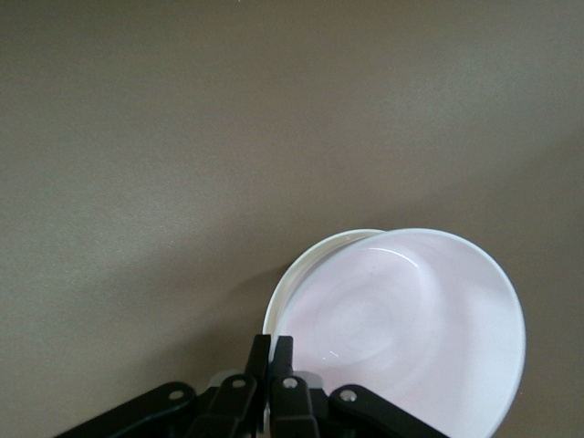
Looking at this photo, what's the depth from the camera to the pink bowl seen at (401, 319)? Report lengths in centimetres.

roughly 19.1 centimetres

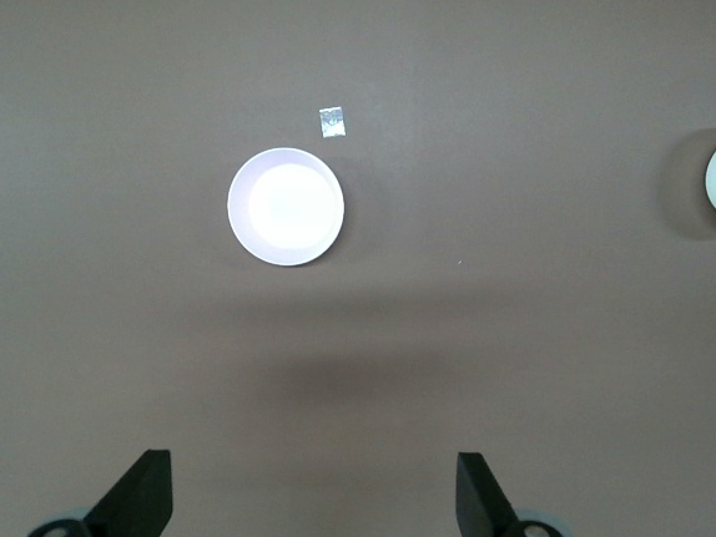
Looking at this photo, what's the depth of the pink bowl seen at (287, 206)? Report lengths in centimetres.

roughly 53.6 centimetres

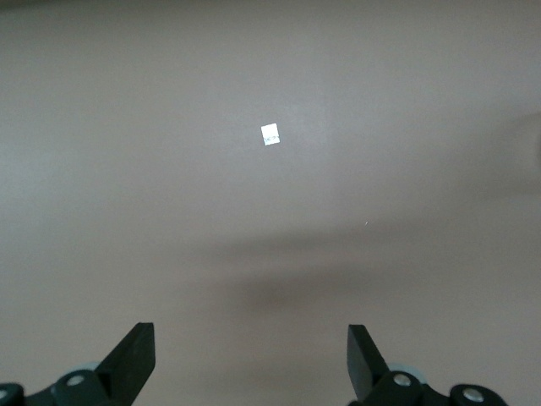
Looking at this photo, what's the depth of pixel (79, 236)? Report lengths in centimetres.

roughly 55.3 centimetres

